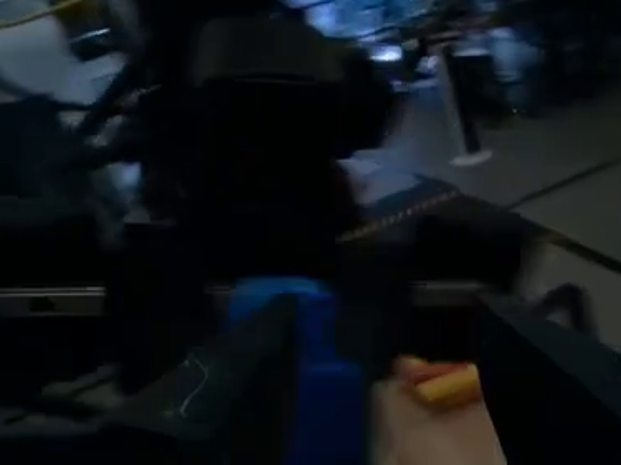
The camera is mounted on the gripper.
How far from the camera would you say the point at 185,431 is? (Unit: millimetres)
About 58 millimetres.
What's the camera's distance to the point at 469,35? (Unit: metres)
4.623 metres.
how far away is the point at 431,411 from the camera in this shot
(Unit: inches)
26.4 inches from the camera.
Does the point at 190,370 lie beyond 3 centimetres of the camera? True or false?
true
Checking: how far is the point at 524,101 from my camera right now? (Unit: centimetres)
Depth: 469.6 centimetres.
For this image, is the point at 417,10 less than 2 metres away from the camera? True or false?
false
